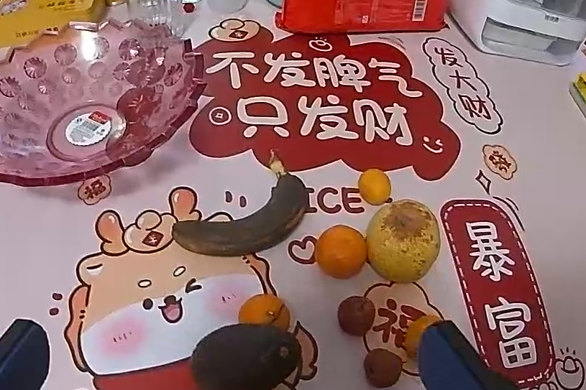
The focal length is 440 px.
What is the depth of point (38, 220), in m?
0.413
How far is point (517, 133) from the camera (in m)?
0.502
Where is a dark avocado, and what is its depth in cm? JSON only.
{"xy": [246, 359], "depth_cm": 27.7}
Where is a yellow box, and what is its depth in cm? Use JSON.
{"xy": [44, 11], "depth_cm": 58.5}
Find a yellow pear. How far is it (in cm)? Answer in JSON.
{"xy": [403, 240], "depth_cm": 33.8}
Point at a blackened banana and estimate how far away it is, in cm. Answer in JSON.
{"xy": [242, 227], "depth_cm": 37.7}
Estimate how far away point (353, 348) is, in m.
0.338
